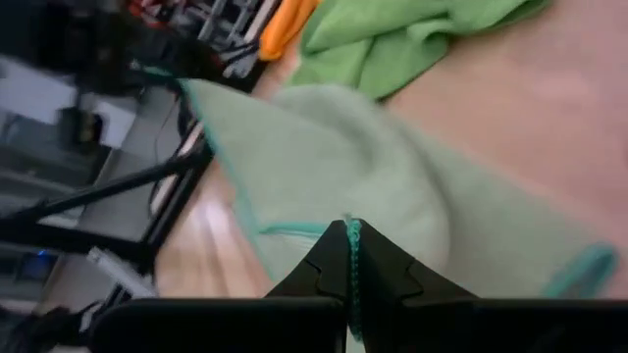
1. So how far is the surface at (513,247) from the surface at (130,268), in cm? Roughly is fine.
About 62cm
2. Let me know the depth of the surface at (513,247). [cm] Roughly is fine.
About 18cm
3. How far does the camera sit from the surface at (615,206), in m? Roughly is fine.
About 0.15m
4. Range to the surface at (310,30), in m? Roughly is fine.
About 0.40m
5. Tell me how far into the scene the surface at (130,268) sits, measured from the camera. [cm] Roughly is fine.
About 58cm
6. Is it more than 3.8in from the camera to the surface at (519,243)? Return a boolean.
True
